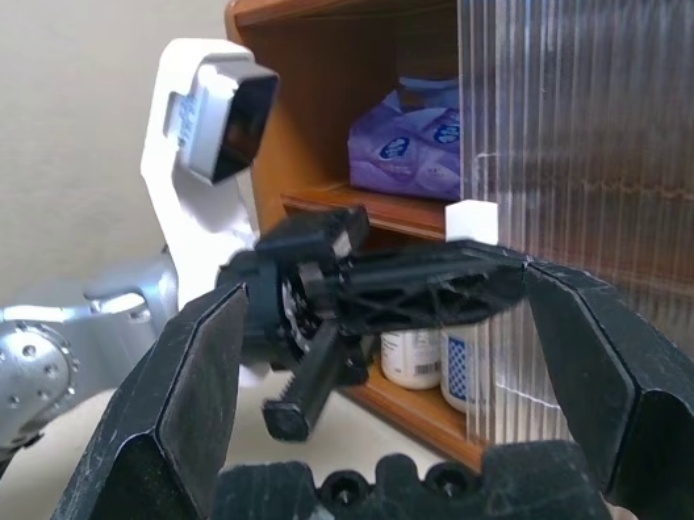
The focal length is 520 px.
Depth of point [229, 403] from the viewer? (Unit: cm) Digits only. 9.1
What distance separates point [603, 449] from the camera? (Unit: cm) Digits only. 7.7
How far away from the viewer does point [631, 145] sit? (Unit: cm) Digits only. 21.7
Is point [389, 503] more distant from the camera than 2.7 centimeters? yes
